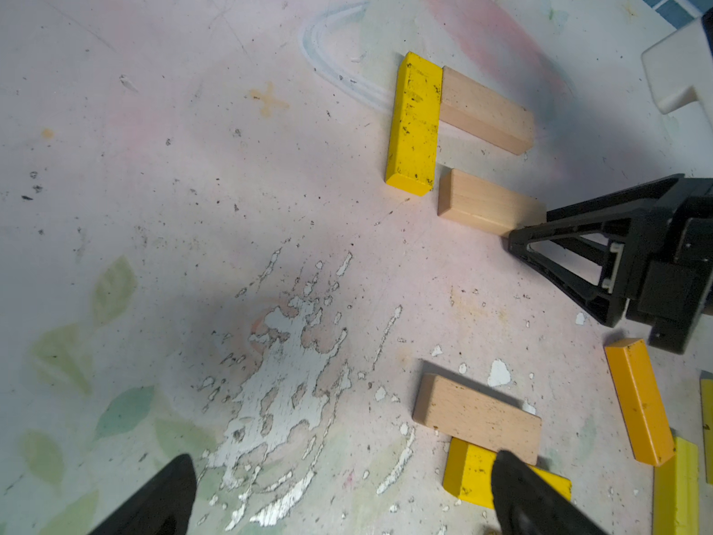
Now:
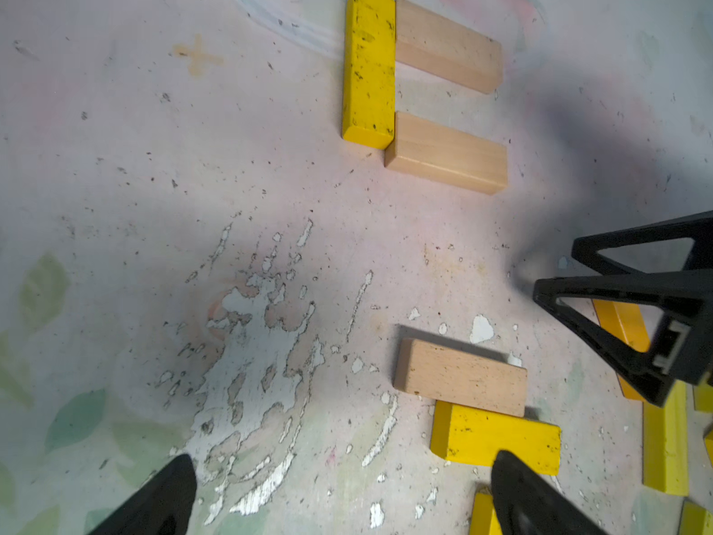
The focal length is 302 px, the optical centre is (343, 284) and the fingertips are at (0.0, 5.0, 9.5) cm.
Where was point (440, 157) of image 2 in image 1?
[473, 206]
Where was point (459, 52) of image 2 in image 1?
[496, 117]
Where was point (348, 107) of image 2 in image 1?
[394, 156]
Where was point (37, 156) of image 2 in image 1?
[125, 172]
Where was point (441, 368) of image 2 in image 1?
[460, 407]
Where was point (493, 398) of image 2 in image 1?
[507, 442]
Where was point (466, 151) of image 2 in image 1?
[497, 203]
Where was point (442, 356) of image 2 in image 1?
[461, 395]
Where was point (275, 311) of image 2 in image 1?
[311, 333]
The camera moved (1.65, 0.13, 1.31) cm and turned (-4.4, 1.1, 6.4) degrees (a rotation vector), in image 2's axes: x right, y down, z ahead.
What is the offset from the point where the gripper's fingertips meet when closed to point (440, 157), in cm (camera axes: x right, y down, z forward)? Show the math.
Same point in image 1: (473, 206)
Lens distortion: small
Corrected for the turn = (473, 206) rotated by (4.4, -1.1, -6.4) degrees = (458, 167)
Parallax in x = 458 - 440 = 18 px
Pixels from centre = 458 - 343 = 115 px
Depth = (focal length * move right - pixels from centre * move ahead) / parallax = (302 * 1.65 - 115 * 1.31) / 18 = (498.3 - 150.65) / 18 = 347.65 / 18 = 19.3 cm
Right of the camera ~ 6.2 cm
Down from the camera ~ -7.6 cm
Offset = (right, down, depth) - fingertips = (6.2, -7.6, 19.3) - (0.0, 5.0, 9.5) = (6.2, -12.6, 9.8) cm
Between the fingers? no
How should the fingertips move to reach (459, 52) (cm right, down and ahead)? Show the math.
Same point in image 1: (496, 117)
Lens distortion: small, but non-square pixels can throw off triangulation
Depth ~ 21.1 cm
Right of the camera ~ 8.1 cm
Down from the camera ~ -15.2 cm
Offset = (right, down, depth) - fingertips = (8.1, -15.2, 21.1) - (0.0, 5.0, 9.5) = (8.1, -20.2, 11.6) cm
Between the fingers? no
